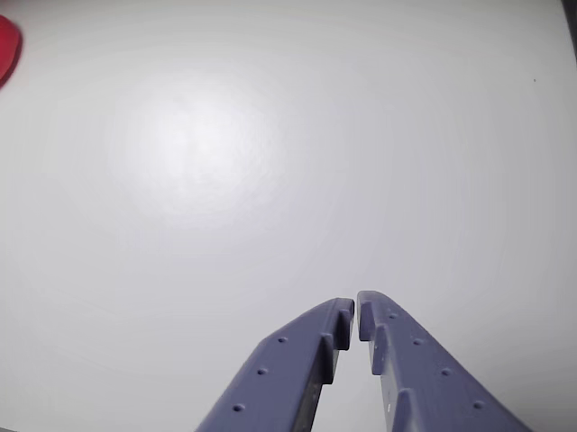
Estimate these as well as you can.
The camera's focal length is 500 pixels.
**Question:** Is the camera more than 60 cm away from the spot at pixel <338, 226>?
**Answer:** no

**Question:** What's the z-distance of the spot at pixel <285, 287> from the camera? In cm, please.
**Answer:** Estimated at 30.1 cm.

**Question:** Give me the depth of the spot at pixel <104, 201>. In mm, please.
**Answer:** The depth is 303 mm.

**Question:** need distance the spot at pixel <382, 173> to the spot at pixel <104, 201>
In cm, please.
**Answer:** Approximately 18.5 cm.

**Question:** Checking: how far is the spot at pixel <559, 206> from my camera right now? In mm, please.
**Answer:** Around 308 mm.

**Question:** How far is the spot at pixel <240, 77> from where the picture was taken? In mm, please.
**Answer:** Depth: 314 mm.

